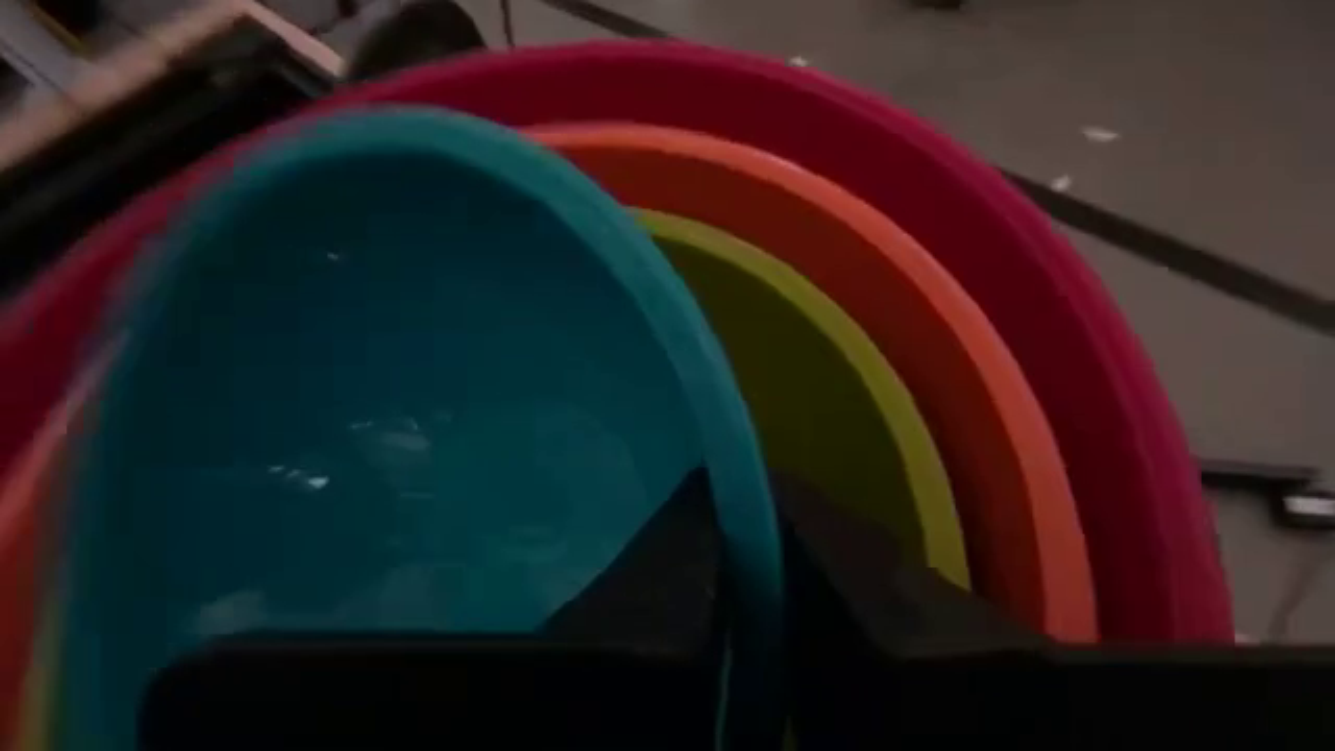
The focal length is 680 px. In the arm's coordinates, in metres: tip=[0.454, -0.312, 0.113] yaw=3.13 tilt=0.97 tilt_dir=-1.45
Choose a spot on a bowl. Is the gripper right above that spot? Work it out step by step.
Bowl: pixel (501, 470)
Going straight down, the gripper lands at: (738, 493)
Gap right in the image ≈ -0.051 m
Gap up in the image ≈ 0.017 m
Image right, in the arm's axes = (cos(yaw), sin(yaw)) = (cos(3.13), sin(3.13)) = (-1.000, 0.012)
Image up, in the arm's axes = (-sin(yaw), cos(yaw)) = (-0.012, -1.000)
Move = gap right * image right + gap up * image up = -0.051 * (-1.000, 0.012) + 0.017 * (-0.012, -1.000) = (0.051, -0.018) m
Goal = tip + move = (0.454, -0.312) + (0.051, -0.018) = (0.505, -0.330) m
Length of the move = sqrt(0.051^2 + (-0.018)^2) = 0.054 m
Lined up (within 0.02 m)? 0.054 >= 0.02, so no
